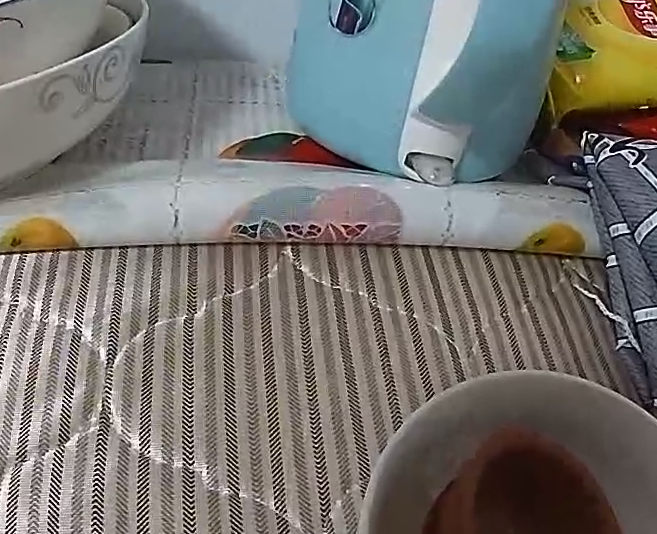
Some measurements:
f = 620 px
how much further back is the spot at pixel (x=214, y=349) compared to the spot at pixel (x=225, y=512)
Answer in a sentence.
In this image, the spot at pixel (x=214, y=349) is behind the spot at pixel (x=225, y=512) by roughly 46 mm.
how much further back is the spot at pixel (x=121, y=386) compared to the spot at pixel (x=532, y=492)
Answer in a sentence.
In this image, the spot at pixel (x=121, y=386) is behind the spot at pixel (x=532, y=492) by roughly 53 mm.
how much further back is the spot at pixel (x=78, y=413) compared to the spot at pixel (x=609, y=421)
Answer in a sentence.
In this image, the spot at pixel (x=78, y=413) is behind the spot at pixel (x=609, y=421) by roughly 30 mm.
Using depth, how far is the spot at pixel (x=609, y=421) from the spot at pixel (x=214, y=349)? Answer in a sentence.
The estimated distance from the spot at pixel (x=214, y=349) to the spot at pixel (x=609, y=421) is 150 mm.
Need depth of the spot at pixel (x=154, y=365) from the camera. Answer in a sentence.
The range from the camera to the spot at pixel (x=154, y=365) is 231 mm.
